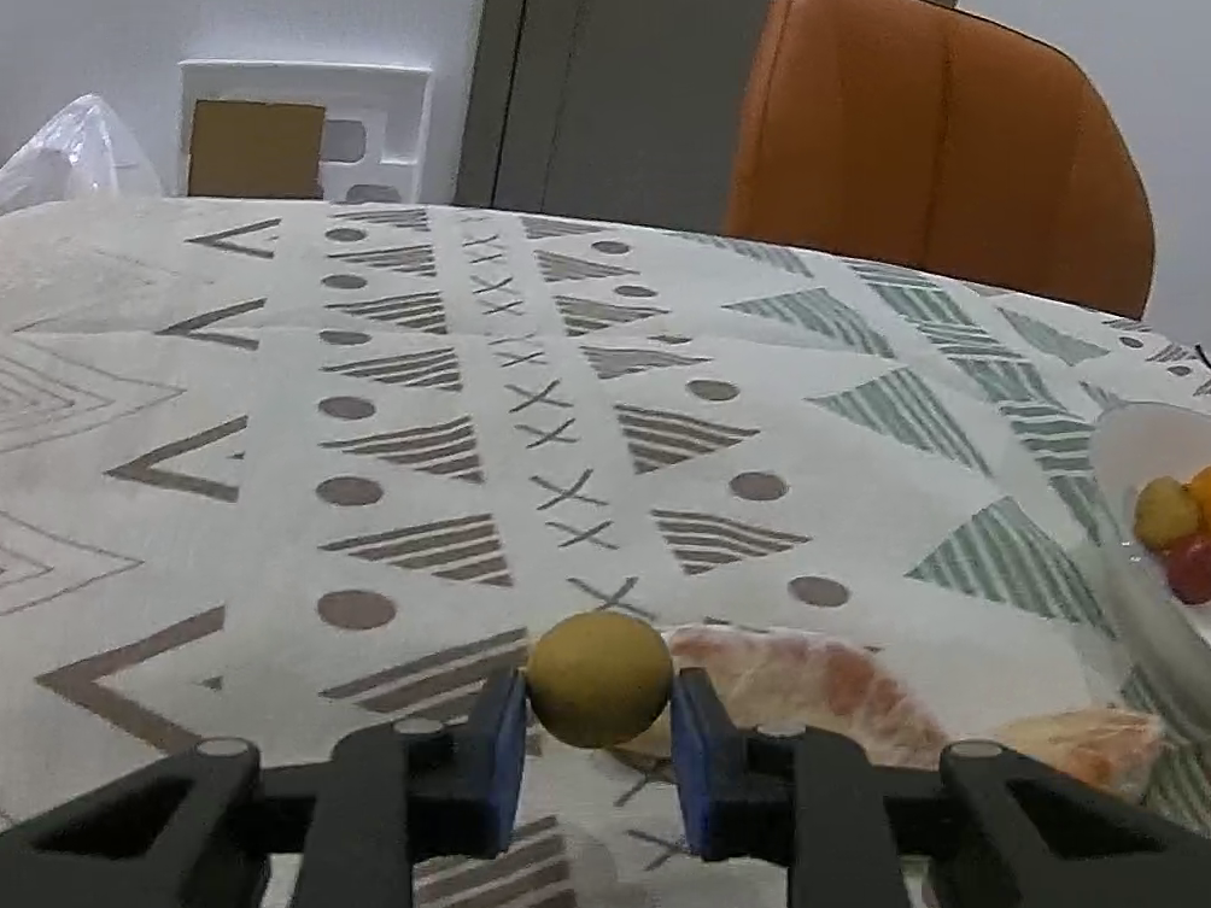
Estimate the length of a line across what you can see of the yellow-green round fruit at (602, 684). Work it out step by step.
Physical size: about 2.2 cm
Edges: (583, 614), (618, 743)
Size in pixels = sqrt((618 - 583)^2 + (743 - 614)^2) = 134 px
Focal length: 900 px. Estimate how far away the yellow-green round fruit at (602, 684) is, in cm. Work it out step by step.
Depth = focal length * physical size / size in pixels = 900 * 2.2 / 134 = 14.8 cm
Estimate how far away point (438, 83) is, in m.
1.47
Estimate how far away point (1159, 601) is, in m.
0.22
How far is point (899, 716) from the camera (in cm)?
19.5
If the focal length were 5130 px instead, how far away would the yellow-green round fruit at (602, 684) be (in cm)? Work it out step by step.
Depth = focal length * physical size / size in pixels = 5130 * 2.2 / 134 = 84.2 cm
